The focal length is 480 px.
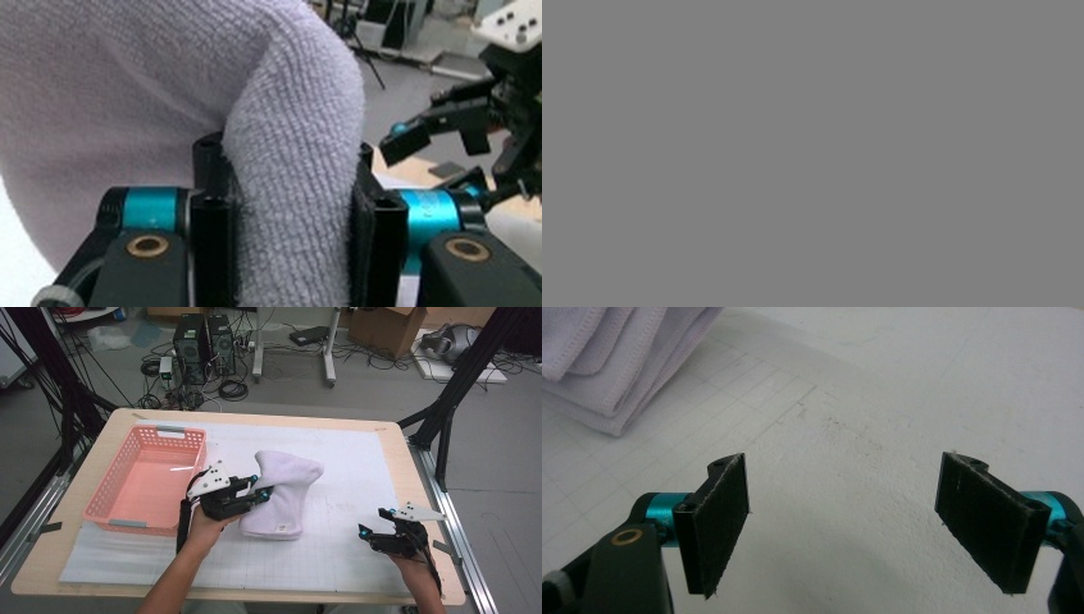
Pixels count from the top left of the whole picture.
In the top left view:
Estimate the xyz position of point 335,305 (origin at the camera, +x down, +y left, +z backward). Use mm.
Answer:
(25, -11, -81)

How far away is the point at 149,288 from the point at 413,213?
0.046m

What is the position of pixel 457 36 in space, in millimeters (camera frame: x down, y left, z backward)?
(-1004, -1589, -4190)

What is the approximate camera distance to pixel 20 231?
0.329 meters

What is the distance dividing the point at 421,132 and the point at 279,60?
32.2cm

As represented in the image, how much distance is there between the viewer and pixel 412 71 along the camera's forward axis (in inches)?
128.13

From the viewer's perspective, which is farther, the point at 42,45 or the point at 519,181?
the point at 519,181

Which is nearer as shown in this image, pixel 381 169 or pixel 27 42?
pixel 27 42

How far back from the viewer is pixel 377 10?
3.363 metres

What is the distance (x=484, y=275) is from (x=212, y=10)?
61 millimetres

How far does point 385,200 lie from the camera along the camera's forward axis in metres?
0.080

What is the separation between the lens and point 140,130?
0.099m

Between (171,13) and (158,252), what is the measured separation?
43 millimetres

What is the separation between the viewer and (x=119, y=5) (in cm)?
8.6

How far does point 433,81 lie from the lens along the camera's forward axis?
310.1 centimetres

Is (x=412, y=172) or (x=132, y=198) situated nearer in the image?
(x=132, y=198)

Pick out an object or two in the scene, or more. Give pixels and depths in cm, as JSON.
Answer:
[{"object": "thick terry towel", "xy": [129, 60], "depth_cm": 9.0}]

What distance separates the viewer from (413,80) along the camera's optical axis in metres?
3.084
